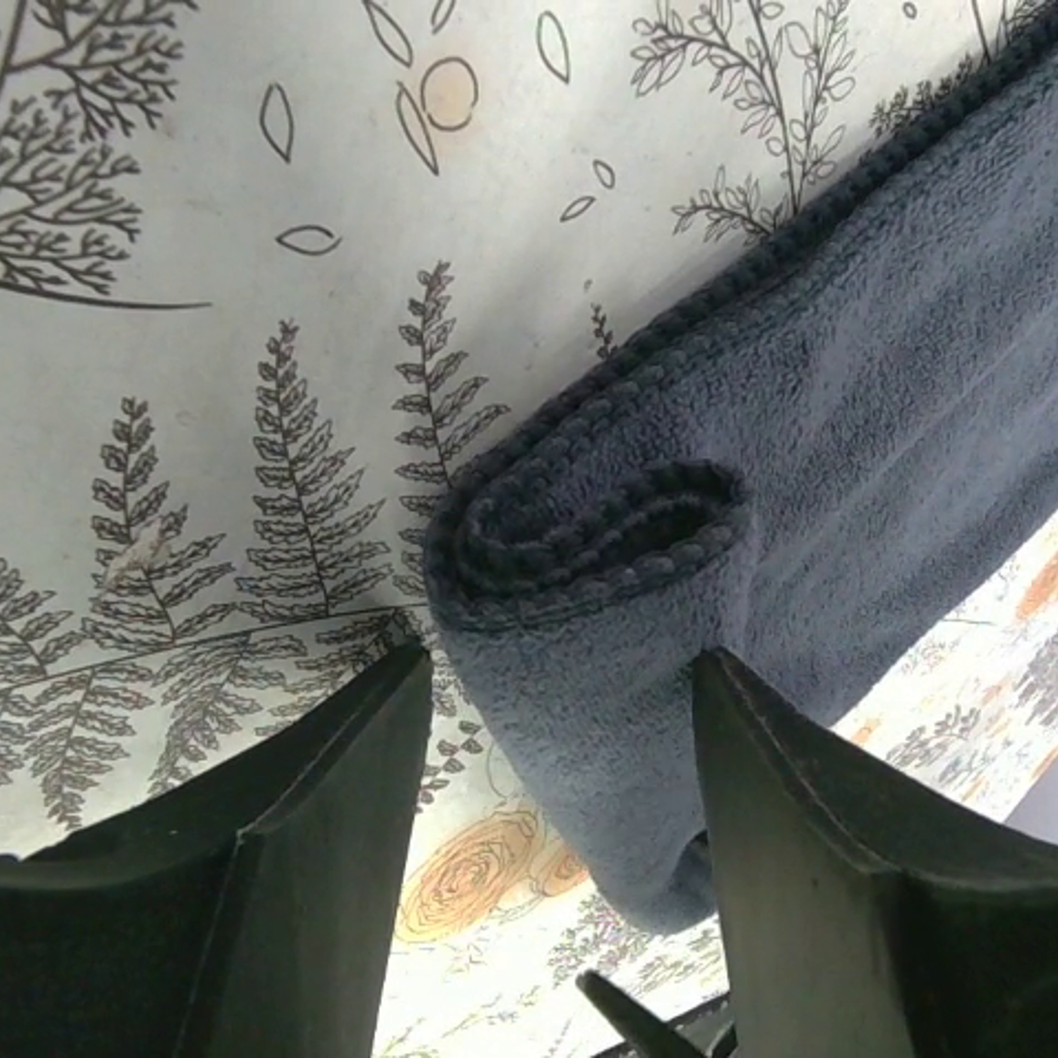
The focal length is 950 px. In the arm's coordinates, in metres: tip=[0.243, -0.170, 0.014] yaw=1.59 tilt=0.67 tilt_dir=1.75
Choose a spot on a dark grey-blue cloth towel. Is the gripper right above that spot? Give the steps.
Dark grey-blue cloth towel: at (792, 472)
Spot straight below the gripper: (556, 662)
Gap right in the image ≈ 0.056 m
Gap up in the image ≈ 0.008 m
Image right, in the arm's axes = (cos(yaw), sin(yaw)) = (cos(1.59), sin(1.59)) = (-0.019, 1.000)
Image up, in the arm's axes = (-sin(yaw), cos(yaw)) = (-1.000, -0.019)
Move = gap right × image right + gap up × image up = 0.056 × (-0.019, 1.000) + 0.008 × (-1.000, -0.019) = (-0.009, 0.056) m
New position = tip + move = (0.243, -0.170) + (-0.009, 0.056) = (0.234, -0.114) m
Distance to move = √((-0.009)² + 0.056²) = 0.057 m
Lined up (within 0.02 m)? 0.057 ≥ 0.02, so no
